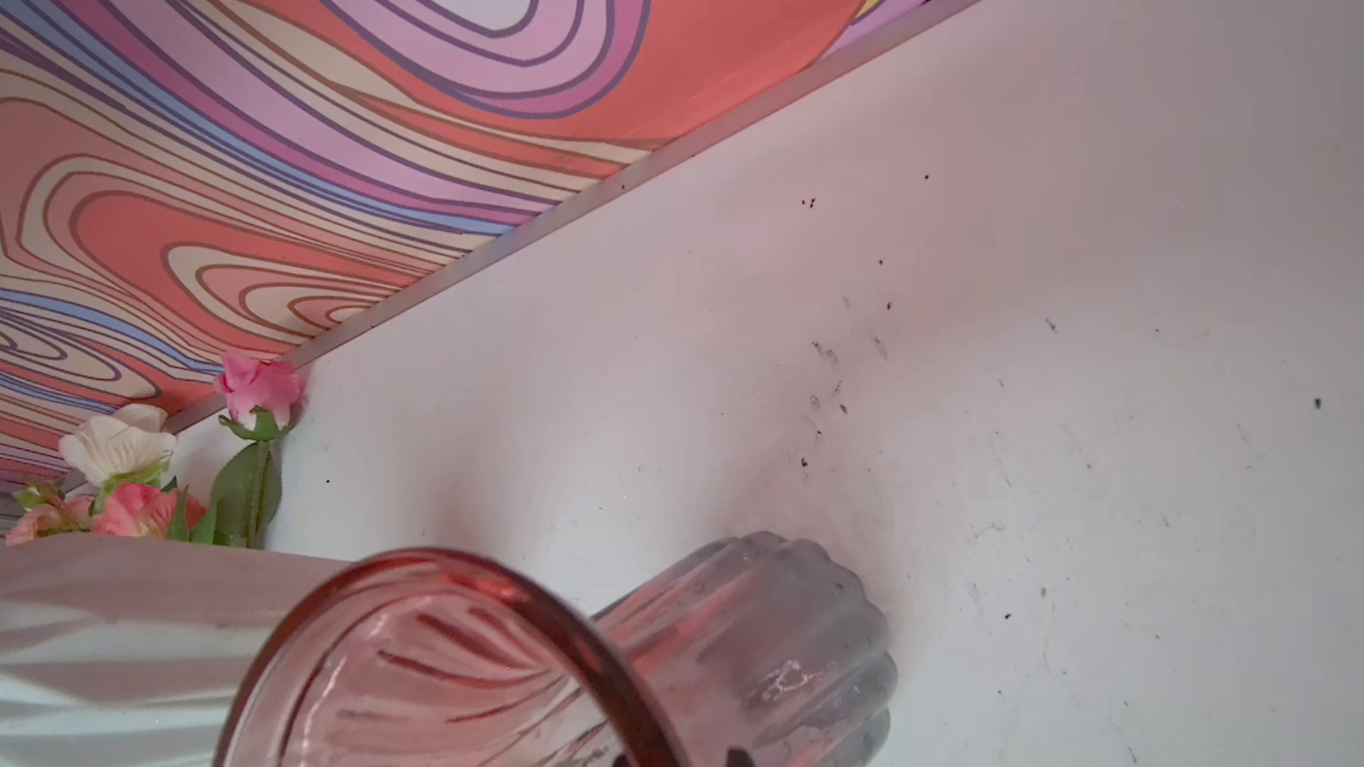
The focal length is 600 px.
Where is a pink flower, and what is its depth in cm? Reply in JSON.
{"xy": [262, 384], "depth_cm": 45.1}
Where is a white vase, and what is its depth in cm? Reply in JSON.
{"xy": [47, 665], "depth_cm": 17.1}
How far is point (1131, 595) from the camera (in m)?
0.236
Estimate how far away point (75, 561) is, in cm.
18.9
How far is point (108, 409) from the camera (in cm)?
57.0
